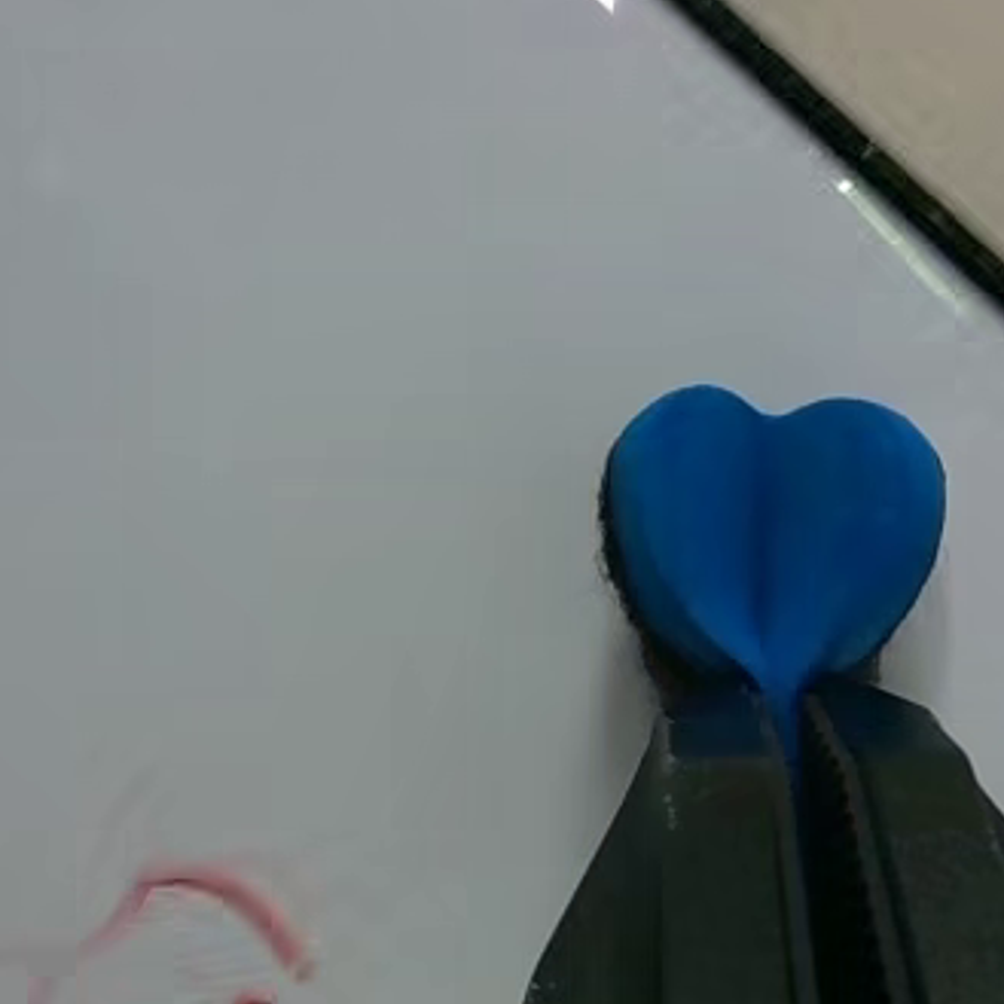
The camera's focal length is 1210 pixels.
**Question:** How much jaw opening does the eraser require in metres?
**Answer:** 0.028 m

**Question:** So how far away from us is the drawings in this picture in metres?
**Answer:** 0.117 m

